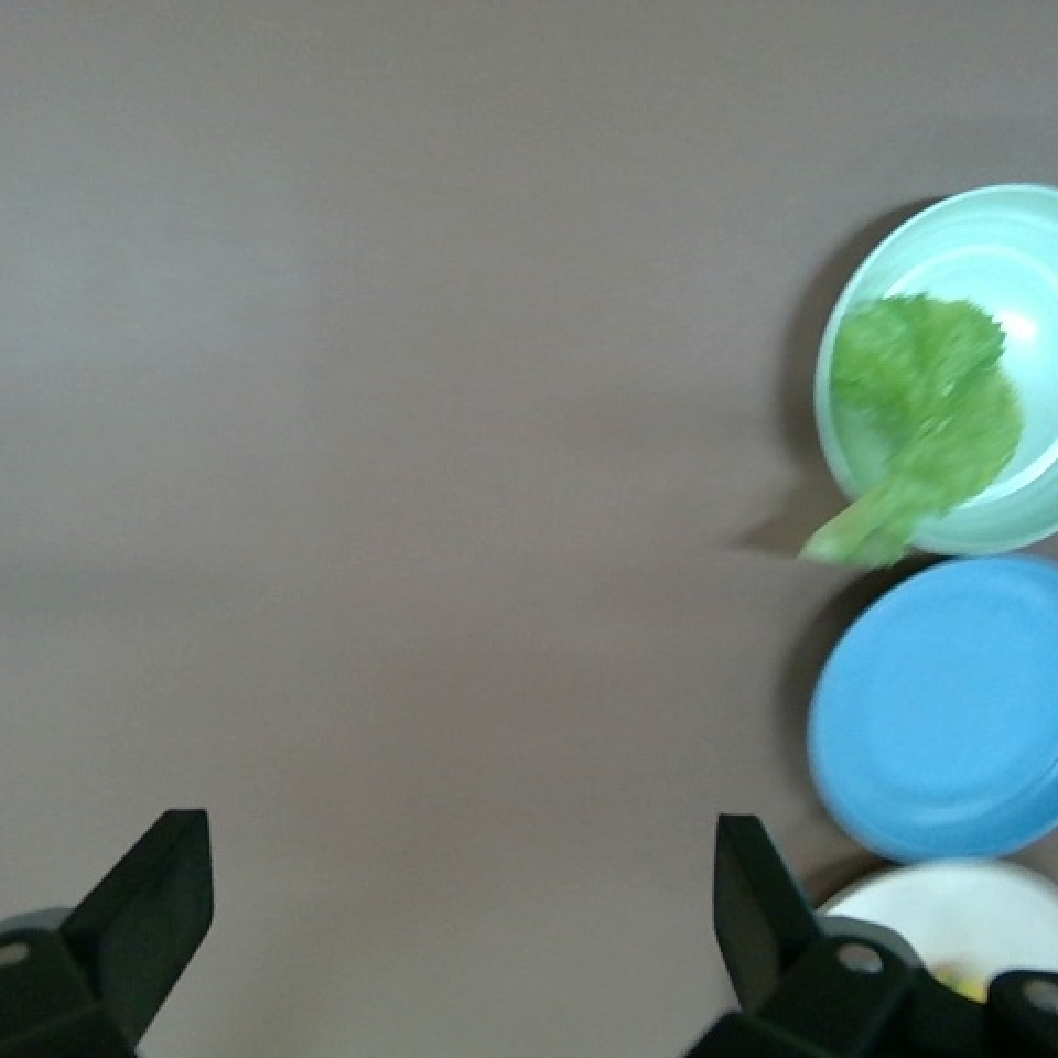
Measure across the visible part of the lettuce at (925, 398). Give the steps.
True span ≈ 14.2 cm
Edge pixels: (901, 556), (941, 301)
Apparent span = √((941 - 901)² + (556 - 301)²) = 258 px
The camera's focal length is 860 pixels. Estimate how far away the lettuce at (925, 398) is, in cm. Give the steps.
Distance = focal length × true span / apparent span = 860 × 14.2 / 258 = 47.3 cm
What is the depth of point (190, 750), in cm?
51.4
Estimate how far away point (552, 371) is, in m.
0.475
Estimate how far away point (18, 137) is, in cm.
43.2
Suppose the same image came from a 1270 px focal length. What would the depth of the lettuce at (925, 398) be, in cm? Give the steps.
Distance = focal length × true span / apparent span = 1270 × 14.2 / 258 = 69.9 cm
